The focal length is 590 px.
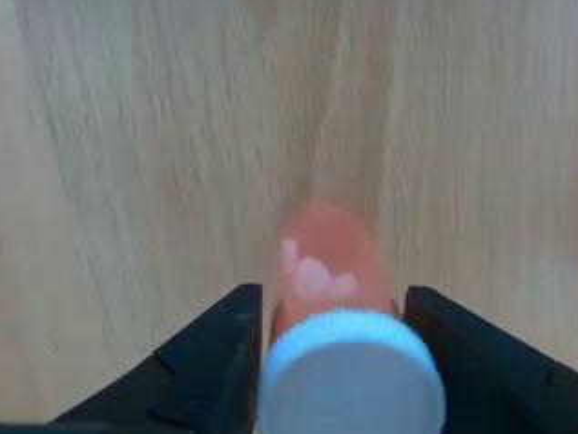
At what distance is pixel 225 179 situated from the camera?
13.2cm

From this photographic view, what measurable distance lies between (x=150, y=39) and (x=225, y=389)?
7.9cm

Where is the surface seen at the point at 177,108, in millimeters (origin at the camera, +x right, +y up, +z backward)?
(-24, 23, -126)

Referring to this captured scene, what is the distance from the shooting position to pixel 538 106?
13.6cm

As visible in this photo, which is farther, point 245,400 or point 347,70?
point 347,70

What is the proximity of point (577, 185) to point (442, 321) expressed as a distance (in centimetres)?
7.8

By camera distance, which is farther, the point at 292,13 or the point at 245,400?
the point at 292,13

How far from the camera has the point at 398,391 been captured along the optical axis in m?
0.083

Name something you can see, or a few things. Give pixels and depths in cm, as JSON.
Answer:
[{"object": "smooth white disc cap", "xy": [347, 396], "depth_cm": 8.3}]

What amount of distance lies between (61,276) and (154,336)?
16.6 cm

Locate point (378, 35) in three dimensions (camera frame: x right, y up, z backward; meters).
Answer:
(0.019, 0.039, -0.127)

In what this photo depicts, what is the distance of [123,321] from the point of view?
14.0cm

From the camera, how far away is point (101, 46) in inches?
4.72

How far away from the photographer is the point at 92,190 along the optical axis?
0.129 meters

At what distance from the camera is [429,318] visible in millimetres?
90

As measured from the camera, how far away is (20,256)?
0.925ft

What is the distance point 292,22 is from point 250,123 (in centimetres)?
2.3
